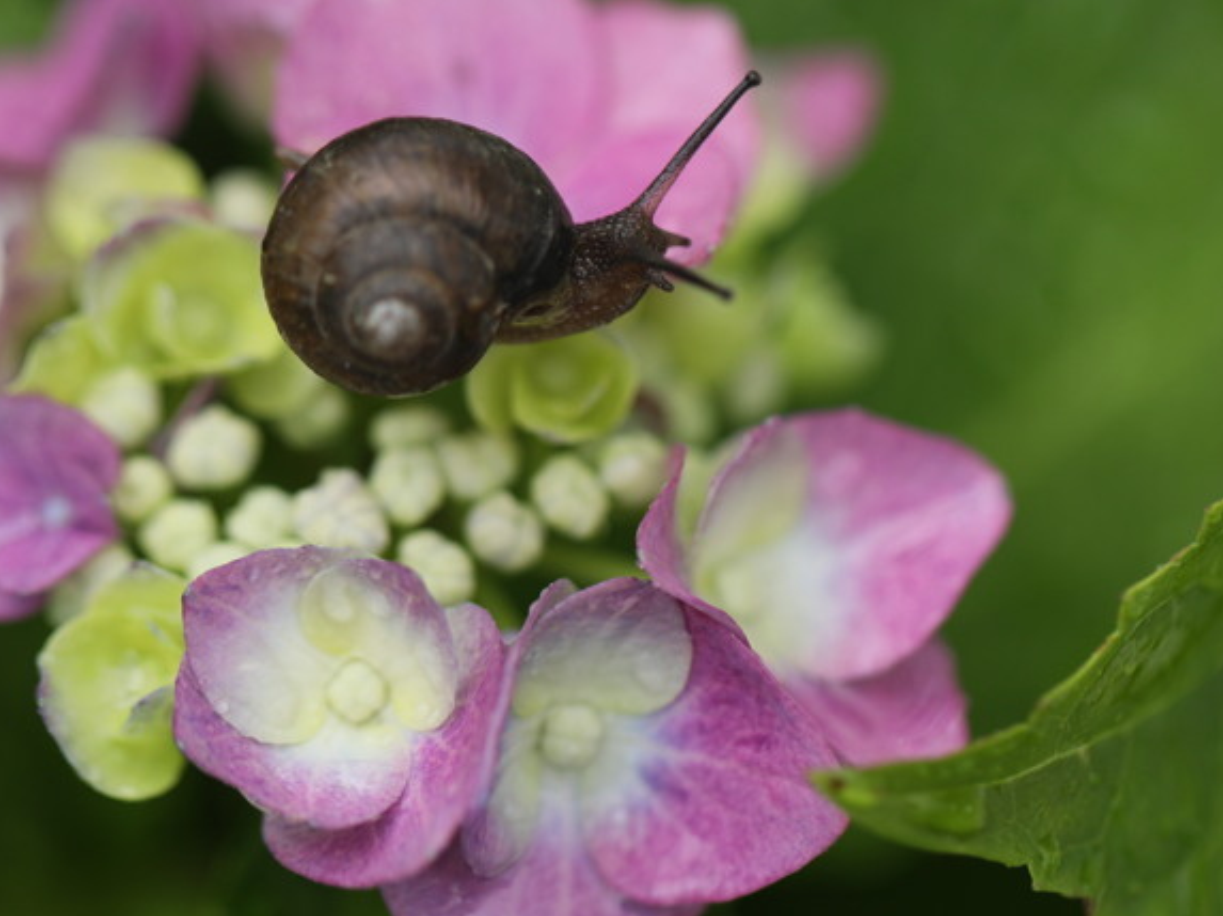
* **true distance the hydrangea flower at (395, 515) to the green flower bud at (118, 684):** 1.7 cm.
* **estimated depth of the pink petal at (842, 541):** 17.1 cm.
* **depth of the green flower bud at (118, 684):** 16.3 cm.
* **range the pink petal at (842, 541) to the spot at (54, 408):** 4.3 cm.
